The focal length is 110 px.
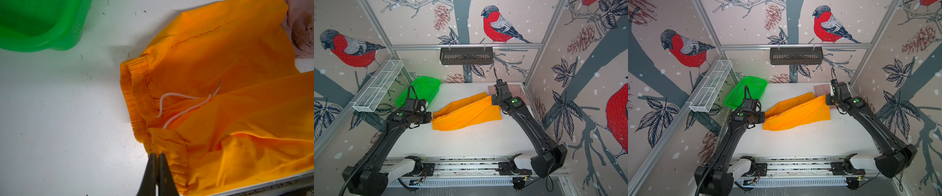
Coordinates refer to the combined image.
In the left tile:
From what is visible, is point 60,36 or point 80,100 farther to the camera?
point 80,100

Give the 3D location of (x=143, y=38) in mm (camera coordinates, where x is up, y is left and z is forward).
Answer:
(129, 31, 267)

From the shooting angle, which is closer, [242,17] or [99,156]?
[99,156]

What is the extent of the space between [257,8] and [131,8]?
0.342m

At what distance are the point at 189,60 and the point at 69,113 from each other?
11.55 inches

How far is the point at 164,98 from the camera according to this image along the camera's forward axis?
238 mm

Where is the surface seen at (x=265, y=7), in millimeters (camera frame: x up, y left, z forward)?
(230, -305, 307)

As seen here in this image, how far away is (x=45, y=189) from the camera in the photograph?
21.8 cm

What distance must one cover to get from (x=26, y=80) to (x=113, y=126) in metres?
0.187

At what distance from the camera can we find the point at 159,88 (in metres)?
0.249

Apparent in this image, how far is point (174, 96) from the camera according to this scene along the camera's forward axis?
24.7 centimetres

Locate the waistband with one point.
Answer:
[136,95]

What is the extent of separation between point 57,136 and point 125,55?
8.37 inches

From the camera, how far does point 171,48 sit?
0.862ft

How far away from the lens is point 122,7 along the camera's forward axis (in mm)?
259

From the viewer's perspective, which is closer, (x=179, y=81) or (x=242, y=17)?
(x=179, y=81)

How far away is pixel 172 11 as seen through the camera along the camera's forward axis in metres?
0.285

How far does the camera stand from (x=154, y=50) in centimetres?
21.7
